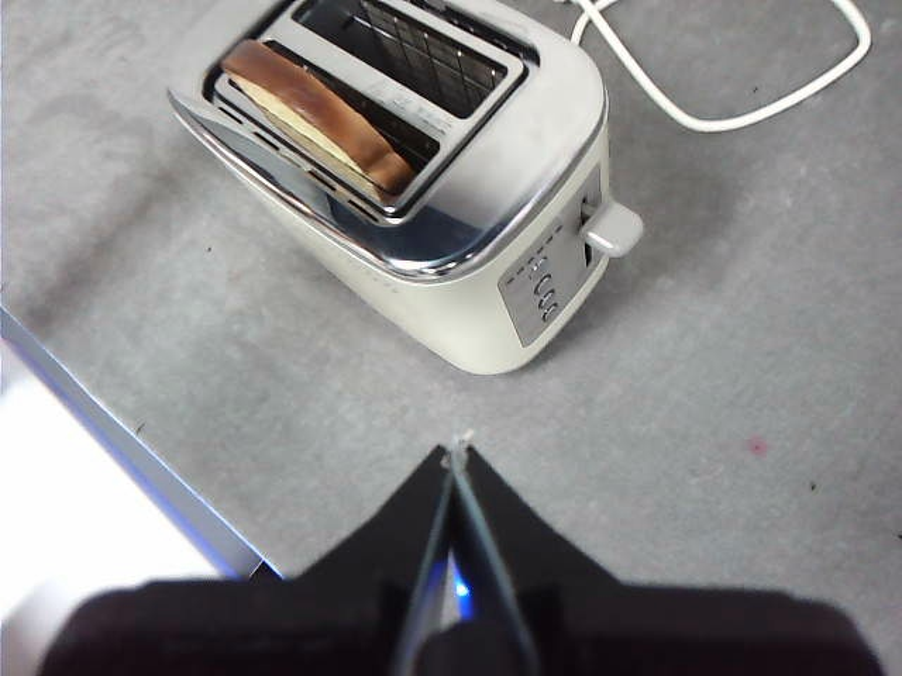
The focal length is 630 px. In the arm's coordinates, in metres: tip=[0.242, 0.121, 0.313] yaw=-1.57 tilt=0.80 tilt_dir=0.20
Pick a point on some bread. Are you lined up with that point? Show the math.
Bread: pixel (299, 104)
Going straight down, the gripper lands at: (549, 561)
Error right in the image ≈ -0.088 m
Error up in the image ≈ 0.176 m
Image right, in the arm's axes = (cos(yaw), sin(yaw)) = (cos(-1.57), sin(-1.57)) = (0.001, -1.000)
Image up, in the arm's axes = (-sin(yaw), cos(yaw)) = (1.000, 0.001)
Move = error right × image right + error up × image up = -0.088 × (0.001, -1.000) + 0.176 × (1.000, 0.001) = (0.176, 0.088) m
New position = tip + move = (0.242, 0.121) + (0.176, 0.088) = (0.418, 0.209) m
Distance to move = √(0.176² + 0.088²) = 0.197 m
Lined up (within 0.02 m)? 0.197 ≥ 0.02, so no
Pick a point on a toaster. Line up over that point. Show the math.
Toaster: pixel (481, 259)
Going straight down, the gripper lands at: (549, 561)
Error right in the image ≈ -0.015 m
Error up in the image ≈ 0.120 m
Image right, in the arm's axes = (cos(yaw), sin(yaw)) = (cos(-1.57), sin(-1.57)) = (0.001, -1.000)
Image up, in the arm's axes = (-sin(yaw), cos(yaw)) = (1.000, 0.001)
Move = error right × image right + error up × image up = -0.015 × (0.001, -1.000) + 0.120 × (1.000, 0.001) = (0.120, 0.015) m
New position = tip + move = (0.242, 0.121) + (0.120, 0.015) = (0.362, 0.136) m
Distance to move = √(0.120² + 0.015²) = 0.121 m
Lined up already (within 0.02 m)? 0.121 ≥ 0.02, so no
